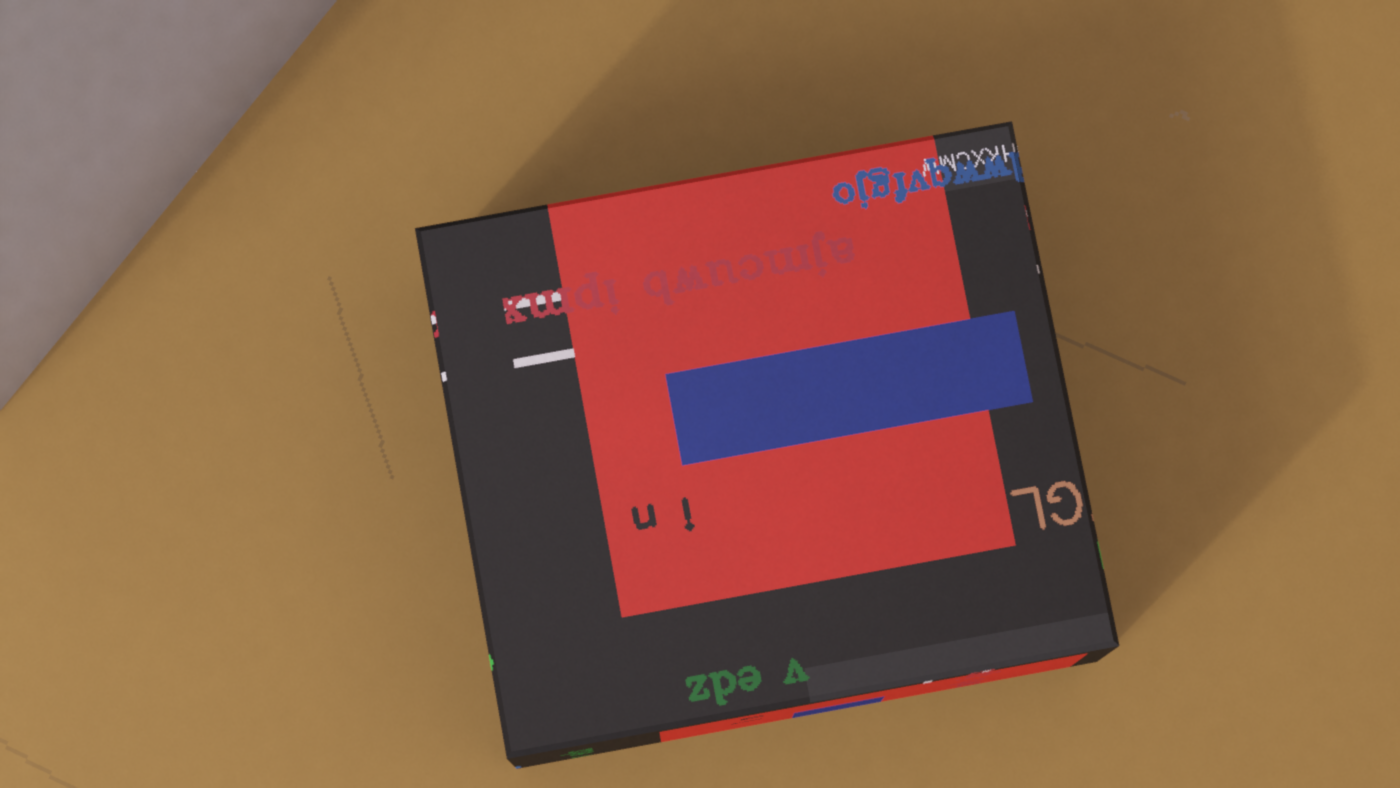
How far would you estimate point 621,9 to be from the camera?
0.493 metres

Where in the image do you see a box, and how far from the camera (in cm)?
[764,445], 45.4 cm

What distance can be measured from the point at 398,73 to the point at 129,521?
0.077m

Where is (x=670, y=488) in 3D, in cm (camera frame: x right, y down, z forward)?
(-0.4, 1.3, 45.3)

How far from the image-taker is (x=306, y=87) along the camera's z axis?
0.491m

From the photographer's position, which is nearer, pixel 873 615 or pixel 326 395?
pixel 873 615

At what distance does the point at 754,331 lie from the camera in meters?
0.457

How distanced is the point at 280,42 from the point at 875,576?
0.388ft

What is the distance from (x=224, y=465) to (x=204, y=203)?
39mm

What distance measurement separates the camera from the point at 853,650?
1.474ft

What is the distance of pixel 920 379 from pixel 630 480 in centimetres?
4.2

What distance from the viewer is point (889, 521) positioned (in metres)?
0.452

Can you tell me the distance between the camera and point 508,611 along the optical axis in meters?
0.450

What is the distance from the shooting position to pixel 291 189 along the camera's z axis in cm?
48.8

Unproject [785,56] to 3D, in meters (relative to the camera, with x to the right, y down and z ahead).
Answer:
(0.013, -0.050, 0.492)

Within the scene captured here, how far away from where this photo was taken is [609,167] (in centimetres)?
48.9
